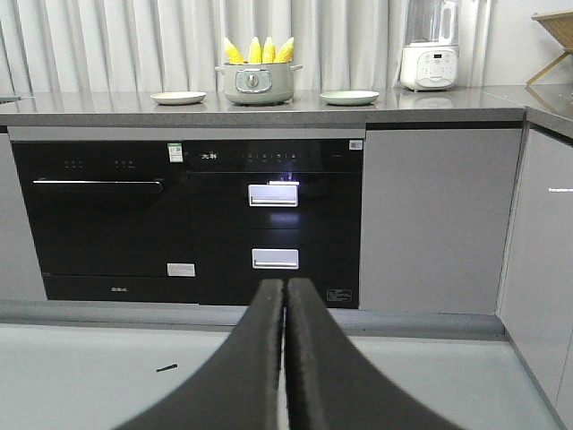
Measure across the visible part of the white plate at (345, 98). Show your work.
True size ≈ 17.6 cm
Edge pixels: (321, 98), (377, 98)
Size in the image = 377 − 321 = 56 px
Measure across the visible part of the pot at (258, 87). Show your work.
True size ≈ 12.6 cm
Edge pixels: (258, 64), (258, 104)
Size in the image = 104 − 64 = 40 px
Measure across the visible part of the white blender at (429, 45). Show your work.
True size ≈ 19.0 cm
Edge pixels: (405, 45), (457, 45)
Size in the image = 457 − 405 = 52 px
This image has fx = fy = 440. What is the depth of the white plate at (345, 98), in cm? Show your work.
Distance = focal length × true size ÷ size in the image = 440 × 17.6 ÷ 56 = 138.3 cm
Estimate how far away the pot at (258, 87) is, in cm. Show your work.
Distance = focal length × true size ÷ size in the image = 440 × 12.6 ÷ 40 = 138.6 cm
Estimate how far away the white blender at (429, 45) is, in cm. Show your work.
Distance = focal length × true size ÷ size in the image = 440 × 19.0 ÷ 52 = 160.8 cm
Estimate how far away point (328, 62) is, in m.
1.920
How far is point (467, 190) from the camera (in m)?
1.400
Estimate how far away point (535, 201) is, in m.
1.247
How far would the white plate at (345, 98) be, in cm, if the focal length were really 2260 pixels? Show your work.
Distance = focal length × true size ÷ size in the image = 2260 × 17.6 ÷ 56 = 710.3 cm
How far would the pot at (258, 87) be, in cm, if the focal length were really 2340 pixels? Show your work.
Distance = focal length × true size ÷ size in the image = 2340 × 12.6 ÷ 40 = 737.1 cm
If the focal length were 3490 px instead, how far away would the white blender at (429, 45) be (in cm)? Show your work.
Distance = focal length × true size ÷ size in the image = 3490 × 19.0 ÷ 52 = 1275.2 cm
